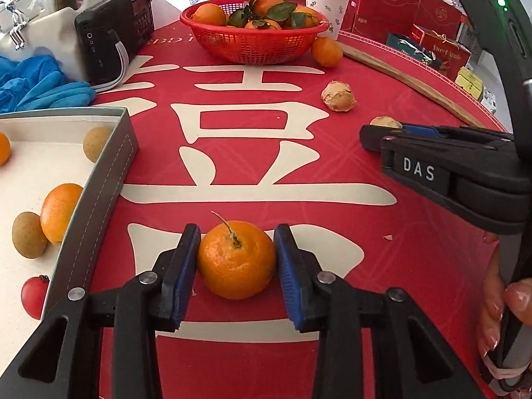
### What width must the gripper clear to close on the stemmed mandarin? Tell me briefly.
Something like 34 millimeters.

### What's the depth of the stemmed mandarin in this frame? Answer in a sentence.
It's roughly 92 millimeters from the lens.

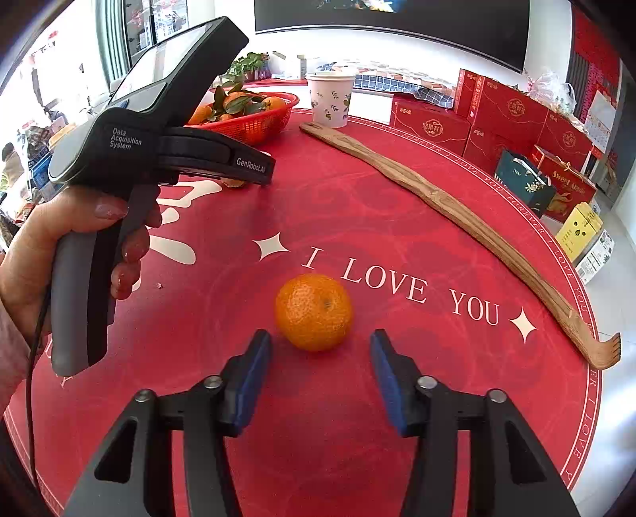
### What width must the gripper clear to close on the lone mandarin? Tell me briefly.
Something like 36 millimeters.

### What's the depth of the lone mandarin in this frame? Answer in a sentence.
It's roughly 104 millimeters from the lens.

